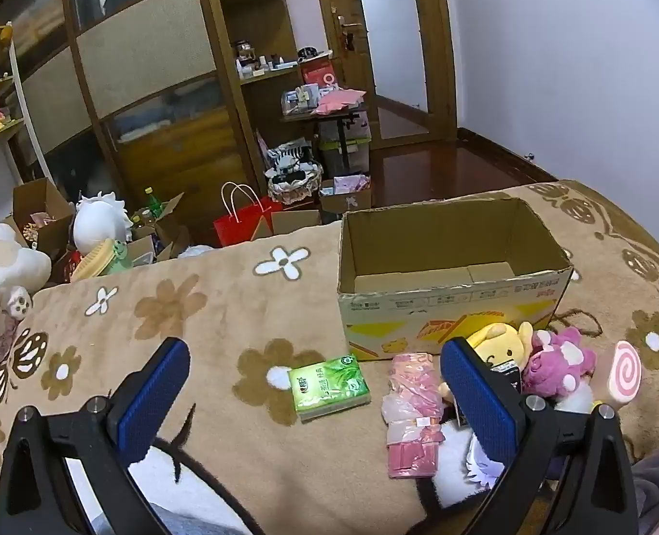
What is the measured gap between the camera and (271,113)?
1.38 meters

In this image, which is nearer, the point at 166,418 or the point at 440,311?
the point at 440,311

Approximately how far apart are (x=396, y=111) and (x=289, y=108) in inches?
40.25

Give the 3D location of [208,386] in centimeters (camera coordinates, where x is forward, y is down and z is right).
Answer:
(32.3, 14.7, -14.5)

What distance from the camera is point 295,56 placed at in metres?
1.25

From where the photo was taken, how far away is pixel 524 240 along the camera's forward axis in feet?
1.07

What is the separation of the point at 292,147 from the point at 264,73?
40.8cm

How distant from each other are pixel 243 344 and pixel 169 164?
4.305 feet

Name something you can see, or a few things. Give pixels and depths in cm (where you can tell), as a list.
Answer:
- yellow plush (501, 342): 24.9 cm
- pink plush (560, 363): 20.7 cm
- open empty cardboard box (444, 247): 38.5 cm
- green tissue pack (326, 385): 27.8 cm
- red paper bag (242, 224): 92.9 cm
- pink swirl cushion (626, 368)

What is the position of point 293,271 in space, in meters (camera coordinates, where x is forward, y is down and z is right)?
(0.470, 0.007, -0.057)

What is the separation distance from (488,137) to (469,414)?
2.21 metres

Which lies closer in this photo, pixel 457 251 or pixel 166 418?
pixel 166 418

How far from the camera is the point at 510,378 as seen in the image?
0.702ft

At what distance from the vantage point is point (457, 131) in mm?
2049

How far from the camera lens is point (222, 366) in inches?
13.62

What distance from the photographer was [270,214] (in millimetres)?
986

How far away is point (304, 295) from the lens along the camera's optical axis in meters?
0.43

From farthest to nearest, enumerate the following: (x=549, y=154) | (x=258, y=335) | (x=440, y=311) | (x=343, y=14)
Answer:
(x=343, y=14), (x=549, y=154), (x=258, y=335), (x=440, y=311)
